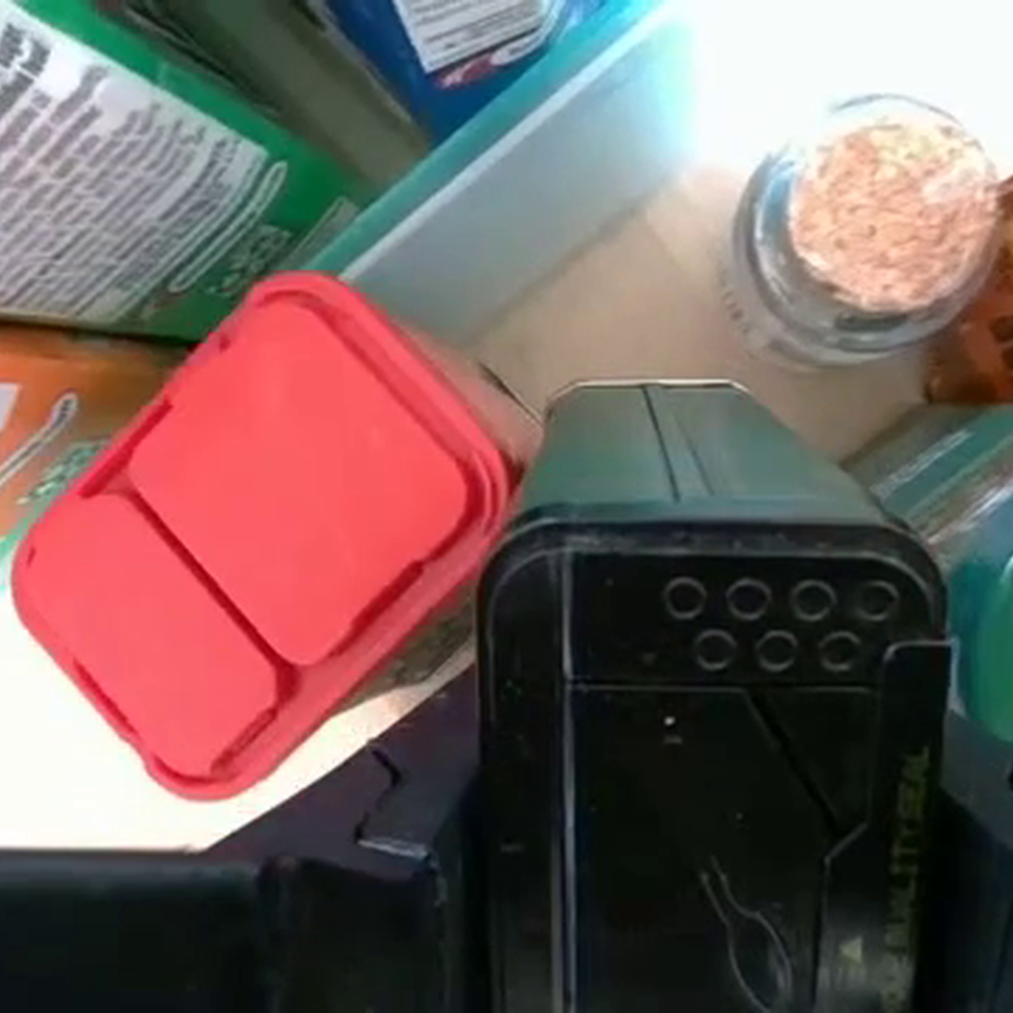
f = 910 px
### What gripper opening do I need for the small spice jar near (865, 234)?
4.1 centimetres

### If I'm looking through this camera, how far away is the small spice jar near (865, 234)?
13.8 centimetres

